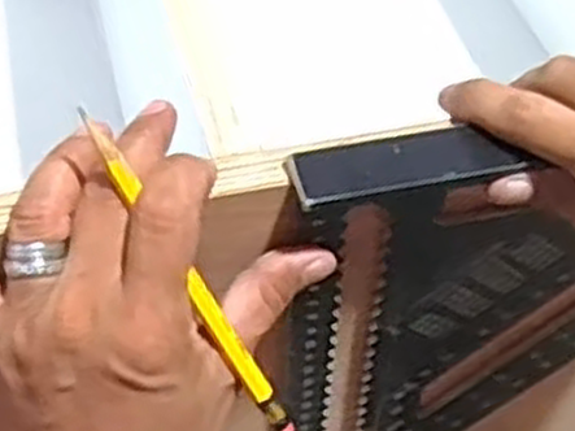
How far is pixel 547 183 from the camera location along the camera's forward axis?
1.249ft

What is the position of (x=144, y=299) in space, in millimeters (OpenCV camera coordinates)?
(-46, 27, 335)

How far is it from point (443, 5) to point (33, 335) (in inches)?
33.46

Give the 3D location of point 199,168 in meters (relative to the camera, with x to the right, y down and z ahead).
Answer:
(-0.030, -0.016, 0.350)

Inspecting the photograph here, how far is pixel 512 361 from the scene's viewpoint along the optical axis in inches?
19.82

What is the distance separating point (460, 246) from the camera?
43.5 centimetres

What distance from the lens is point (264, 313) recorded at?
38.3 centimetres

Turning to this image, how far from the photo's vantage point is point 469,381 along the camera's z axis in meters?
0.505

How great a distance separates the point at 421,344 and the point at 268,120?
2.118 feet

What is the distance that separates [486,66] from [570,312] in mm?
602

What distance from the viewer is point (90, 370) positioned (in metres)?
0.343

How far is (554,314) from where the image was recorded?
0.480m

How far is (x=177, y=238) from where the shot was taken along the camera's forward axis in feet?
1.100

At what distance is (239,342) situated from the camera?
0.370 meters

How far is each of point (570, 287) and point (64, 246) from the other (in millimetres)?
230

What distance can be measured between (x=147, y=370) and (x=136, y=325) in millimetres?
15

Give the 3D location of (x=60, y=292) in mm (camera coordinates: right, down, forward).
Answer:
(-75, 25, 340)
